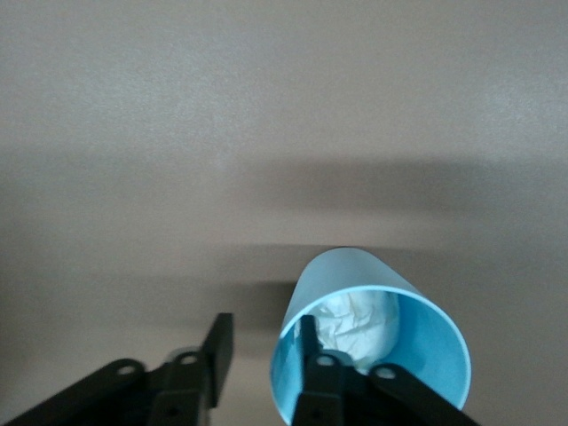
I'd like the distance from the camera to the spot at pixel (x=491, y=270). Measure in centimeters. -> Approximately 20.5 centimeters
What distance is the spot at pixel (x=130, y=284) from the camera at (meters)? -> Approximately 0.216 meters
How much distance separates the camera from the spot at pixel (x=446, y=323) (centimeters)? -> Approximately 13.4 centimeters
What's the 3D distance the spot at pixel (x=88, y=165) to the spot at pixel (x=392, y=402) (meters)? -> Approximately 0.198 meters
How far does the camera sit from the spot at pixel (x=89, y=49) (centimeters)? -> Approximately 18.8 centimeters
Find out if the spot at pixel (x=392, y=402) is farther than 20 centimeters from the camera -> No
